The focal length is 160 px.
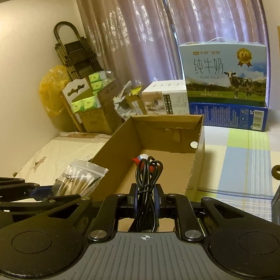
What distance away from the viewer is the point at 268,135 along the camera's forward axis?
16.41 inches

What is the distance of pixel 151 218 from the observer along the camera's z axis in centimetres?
10.9

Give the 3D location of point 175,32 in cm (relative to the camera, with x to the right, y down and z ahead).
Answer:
(30.7, -97.8, 120.3)

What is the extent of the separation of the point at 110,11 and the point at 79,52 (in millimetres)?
601

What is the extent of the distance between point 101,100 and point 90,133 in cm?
34.2

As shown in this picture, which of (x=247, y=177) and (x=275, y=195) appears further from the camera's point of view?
(x=247, y=177)

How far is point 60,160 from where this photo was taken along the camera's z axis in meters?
1.165

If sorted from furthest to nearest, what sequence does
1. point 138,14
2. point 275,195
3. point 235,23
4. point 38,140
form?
point 38,140, point 138,14, point 235,23, point 275,195

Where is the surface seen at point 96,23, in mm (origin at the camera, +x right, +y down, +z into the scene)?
(-521, -1373, 1485)

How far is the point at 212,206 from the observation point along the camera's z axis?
7.5cm

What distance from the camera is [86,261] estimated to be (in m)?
0.039

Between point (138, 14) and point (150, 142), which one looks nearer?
point (150, 142)

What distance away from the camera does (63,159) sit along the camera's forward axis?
3.854 ft

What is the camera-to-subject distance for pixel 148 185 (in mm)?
123

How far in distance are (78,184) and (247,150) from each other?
1.490 feet

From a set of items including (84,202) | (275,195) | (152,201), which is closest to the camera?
(84,202)

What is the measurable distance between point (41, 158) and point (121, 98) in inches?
36.57

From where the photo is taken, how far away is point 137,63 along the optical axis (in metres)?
1.614

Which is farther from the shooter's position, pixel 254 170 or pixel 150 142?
pixel 150 142

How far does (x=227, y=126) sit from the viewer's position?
0.509m

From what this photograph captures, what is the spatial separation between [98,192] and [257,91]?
0.536 m

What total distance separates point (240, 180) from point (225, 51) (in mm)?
363

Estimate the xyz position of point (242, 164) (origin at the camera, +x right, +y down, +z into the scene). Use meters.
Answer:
(0.278, 0.062, 0.373)
